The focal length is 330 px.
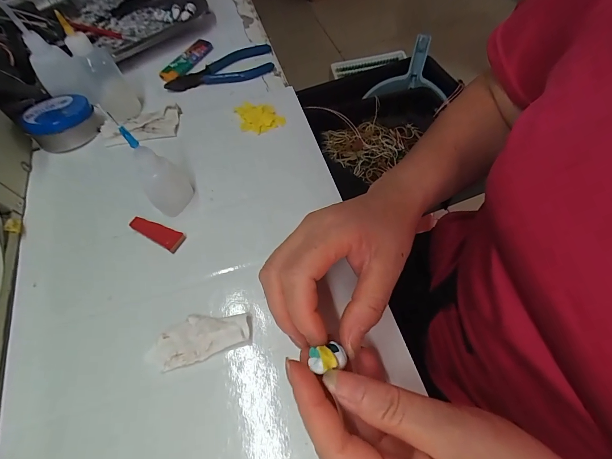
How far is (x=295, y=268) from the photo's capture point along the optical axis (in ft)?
0.588

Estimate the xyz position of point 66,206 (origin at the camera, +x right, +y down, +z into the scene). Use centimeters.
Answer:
(-22.7, -2.2, 30.8)

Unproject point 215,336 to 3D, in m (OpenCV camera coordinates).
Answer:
(-0.064, 0.076, 0.231)

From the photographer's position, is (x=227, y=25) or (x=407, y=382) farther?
(x=227, y=25)

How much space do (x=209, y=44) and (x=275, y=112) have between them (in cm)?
15.9

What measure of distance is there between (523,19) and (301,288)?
0.904ft

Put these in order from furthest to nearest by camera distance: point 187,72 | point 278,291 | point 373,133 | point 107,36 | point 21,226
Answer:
point 373,133, point 107,36, point 187,72, point 21,226, point 278,291

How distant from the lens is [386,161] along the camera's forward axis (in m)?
0.647

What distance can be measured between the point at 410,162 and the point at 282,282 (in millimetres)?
163

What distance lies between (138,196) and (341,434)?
0.250 meters

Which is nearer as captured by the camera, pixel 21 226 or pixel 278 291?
pixel 278 291

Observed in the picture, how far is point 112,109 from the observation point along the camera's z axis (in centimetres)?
35.6

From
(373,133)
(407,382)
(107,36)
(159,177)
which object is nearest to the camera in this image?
(407,382)

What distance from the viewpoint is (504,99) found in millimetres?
304

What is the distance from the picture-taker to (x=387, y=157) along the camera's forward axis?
64.8cm

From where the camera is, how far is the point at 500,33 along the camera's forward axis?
27.9 cm

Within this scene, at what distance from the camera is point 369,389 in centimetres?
16.2

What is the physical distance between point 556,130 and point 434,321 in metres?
0.212

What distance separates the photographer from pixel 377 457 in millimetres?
145

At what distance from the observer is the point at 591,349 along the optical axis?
0.597 ft

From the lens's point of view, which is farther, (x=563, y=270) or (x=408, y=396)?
(x=563, y=270)

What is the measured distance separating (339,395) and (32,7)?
628 millimetres

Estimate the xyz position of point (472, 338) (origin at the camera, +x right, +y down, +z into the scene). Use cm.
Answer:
(15.6, 10.2, 30.6)
